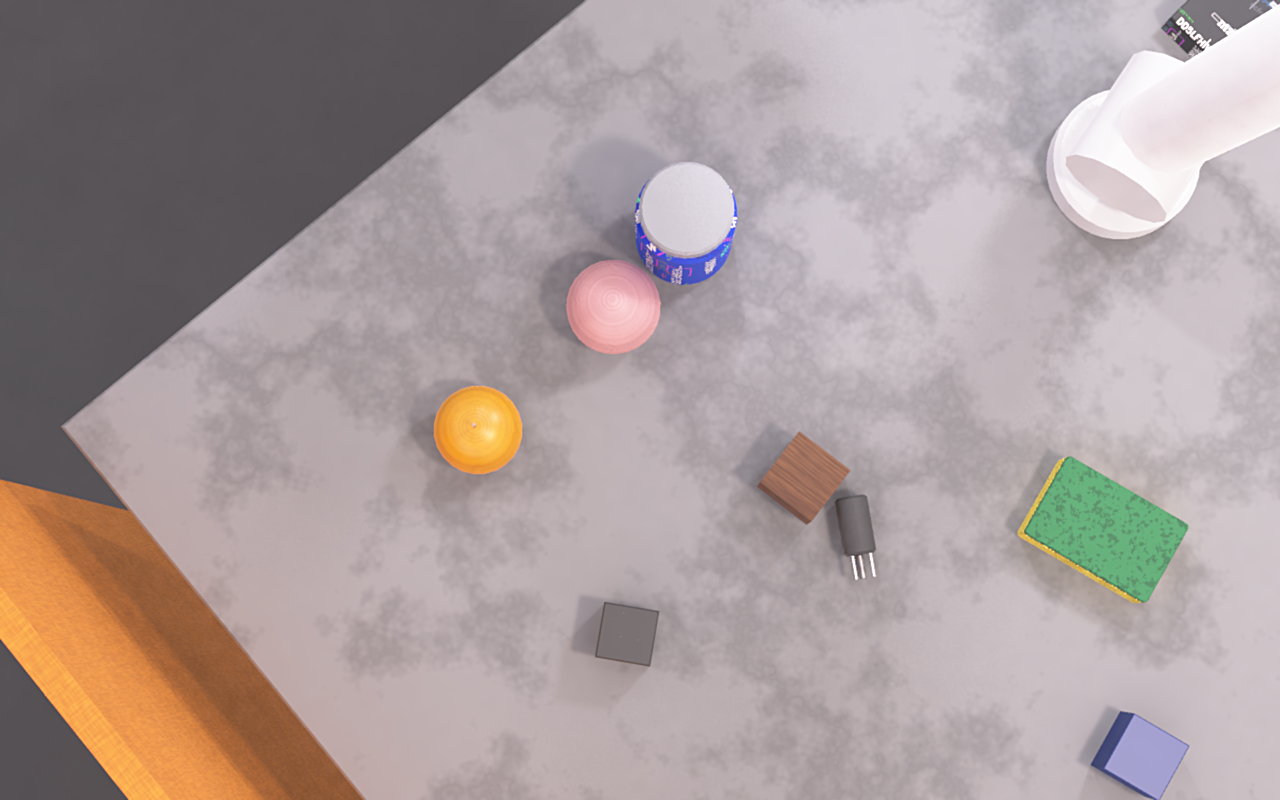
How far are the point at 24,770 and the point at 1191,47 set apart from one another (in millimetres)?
1365

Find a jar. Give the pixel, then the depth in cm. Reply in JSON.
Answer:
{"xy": [685, 223], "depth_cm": 142.7}

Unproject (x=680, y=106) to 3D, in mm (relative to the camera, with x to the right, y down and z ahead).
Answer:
(30, -215, 1549)

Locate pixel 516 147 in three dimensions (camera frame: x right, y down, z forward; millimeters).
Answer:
(-90, -185, 1546)

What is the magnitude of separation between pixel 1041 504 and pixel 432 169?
1.640ft

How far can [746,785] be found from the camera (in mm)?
1495

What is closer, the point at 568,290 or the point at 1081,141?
the point at 1081,141

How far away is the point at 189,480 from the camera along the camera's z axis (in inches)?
59.84

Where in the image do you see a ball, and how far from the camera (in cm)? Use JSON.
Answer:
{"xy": [613, 306], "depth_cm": 146.6}

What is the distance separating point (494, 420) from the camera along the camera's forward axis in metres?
1.47

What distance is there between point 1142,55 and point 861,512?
36.7cm

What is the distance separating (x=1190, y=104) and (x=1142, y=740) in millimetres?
449

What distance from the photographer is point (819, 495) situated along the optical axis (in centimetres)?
147.2

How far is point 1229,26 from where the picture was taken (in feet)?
5.00

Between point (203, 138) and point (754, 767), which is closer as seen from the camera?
point (754, 767)

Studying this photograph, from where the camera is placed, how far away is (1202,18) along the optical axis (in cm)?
152.5

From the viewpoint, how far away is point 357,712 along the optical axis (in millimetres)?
1501

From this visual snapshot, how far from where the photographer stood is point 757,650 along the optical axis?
4.938ft

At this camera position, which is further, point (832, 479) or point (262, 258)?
point (262, 258)
